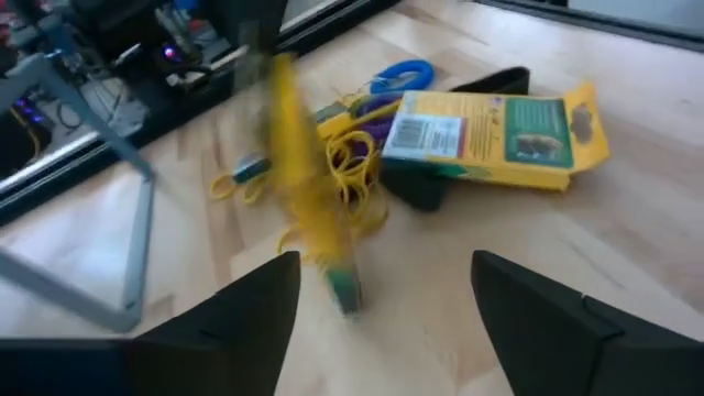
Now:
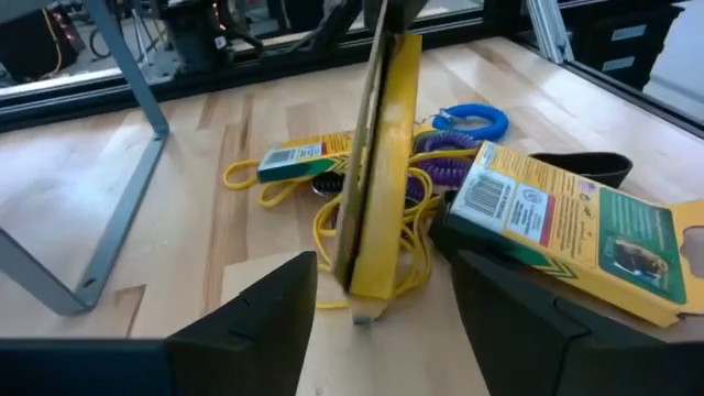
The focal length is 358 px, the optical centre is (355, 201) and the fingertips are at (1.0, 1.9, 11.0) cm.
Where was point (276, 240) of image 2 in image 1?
[265, 226]
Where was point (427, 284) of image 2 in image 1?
[385, 222]
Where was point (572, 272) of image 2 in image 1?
[486, 171]
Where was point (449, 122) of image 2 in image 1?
[383, 84]
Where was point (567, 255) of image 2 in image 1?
[479, 159]
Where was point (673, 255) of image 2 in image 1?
[564, 133]
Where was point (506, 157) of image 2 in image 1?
[424, 99]
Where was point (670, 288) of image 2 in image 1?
[562, 158]
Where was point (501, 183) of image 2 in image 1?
[421, 121]
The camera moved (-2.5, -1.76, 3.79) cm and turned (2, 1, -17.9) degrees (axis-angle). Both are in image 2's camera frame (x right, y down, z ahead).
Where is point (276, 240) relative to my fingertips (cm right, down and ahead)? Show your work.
In image 1: (265, 226)
Lens distortion: small
Without the rotation = (265, 226) rotated by (-2, -1, 17.9) degrees = (253, 208)
Disparity in y = 208 - 240 = -32 px
Pixels from centre = 208 - 201 = 7 px
Depth = (focal length * move down - pixels from centre * move ahead) / disparity = (358 * (-1.76) - 7 * 3.79) / (-32) = (-630.08 - 26.53) / (-32) = -656.61 / (-32) = 20.5 cm
Right of the camera = (x - centre x) * depth / focal length = (276 - 355) * 20.5 / 358 = -4.5 cm
Down from the camera = (y - centre y) * depth / focal length = (240 - 201) * 20.5 / 358 = 2.2 cm
Offset = (right, down, depth) - fingertips = (-4.5, 2.2, 20.5) - (1.0, 1.9, 11.0) = (-5.5, 0.3, 9.5) cm
Between the fingers? no
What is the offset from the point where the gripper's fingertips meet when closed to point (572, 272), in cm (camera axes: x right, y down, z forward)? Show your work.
In image 1: (486, 171)
Lens distortion: small
Without the rotation = (486, 171) rotated by (-2, -1, 17.9) degrees = (480, 224)
Disparity in x = 480 - 572 = -92 px
Pixels from centre = 480 - 355 = 125 px
Depth = (focal length * move right - pixels from centre * move ahead) / disparity = (358 * (-2.5) - 125 * 3.79) / (-92) = (-895 - 473.75) / (-92) = -1368.75 / (-92) = 14.9 cm
Right of the camera: about 9.2 cm
Down from the camera: about 3.0 cm
Offset = (right, down, depth) - fingertips = (9.2, 3.0, 14.9) - (1.0, 1.9, 11.0) = (8.2, 1.1, 3.9) cm
Between the fingers? no
